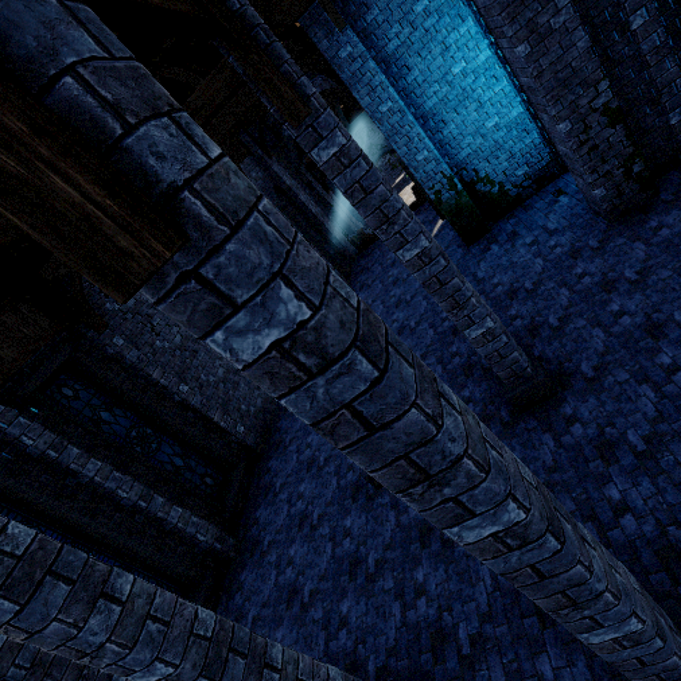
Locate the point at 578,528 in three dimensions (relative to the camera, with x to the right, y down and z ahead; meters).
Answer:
(1.60, 1.26, 2.81)

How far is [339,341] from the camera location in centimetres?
170

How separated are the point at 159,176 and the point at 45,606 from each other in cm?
323

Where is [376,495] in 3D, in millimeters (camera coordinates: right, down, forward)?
(697, 2936, 8214)

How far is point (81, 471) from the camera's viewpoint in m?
8.62

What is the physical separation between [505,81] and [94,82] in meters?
11.5

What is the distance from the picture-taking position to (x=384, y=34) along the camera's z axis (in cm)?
982

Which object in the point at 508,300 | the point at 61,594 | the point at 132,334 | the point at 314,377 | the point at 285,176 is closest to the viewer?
the point at 314,377

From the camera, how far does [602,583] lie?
2.64 metres

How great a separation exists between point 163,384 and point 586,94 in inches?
437

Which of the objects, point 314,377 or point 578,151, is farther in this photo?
point 578,151

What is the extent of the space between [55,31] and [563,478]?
6.59 metres

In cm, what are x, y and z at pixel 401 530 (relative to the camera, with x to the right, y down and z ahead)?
(104, 318, 723)

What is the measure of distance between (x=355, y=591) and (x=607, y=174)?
29.0ft

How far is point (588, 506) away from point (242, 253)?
5.71 m

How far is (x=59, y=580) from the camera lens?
3.25 m

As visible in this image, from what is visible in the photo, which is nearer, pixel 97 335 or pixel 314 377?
pixel 314 377

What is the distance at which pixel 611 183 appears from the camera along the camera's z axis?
26.4 ft

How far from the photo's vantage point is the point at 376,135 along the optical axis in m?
27.3

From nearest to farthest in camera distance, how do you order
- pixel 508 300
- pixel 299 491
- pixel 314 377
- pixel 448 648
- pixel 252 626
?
1. pixel 314 377
2. pixel 448 648
3. pixel 252 626
4. pixel 508 300
5. pixel 299 491

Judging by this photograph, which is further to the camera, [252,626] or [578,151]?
[252,626]

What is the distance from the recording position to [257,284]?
1.56 metres

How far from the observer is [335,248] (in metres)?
17.7
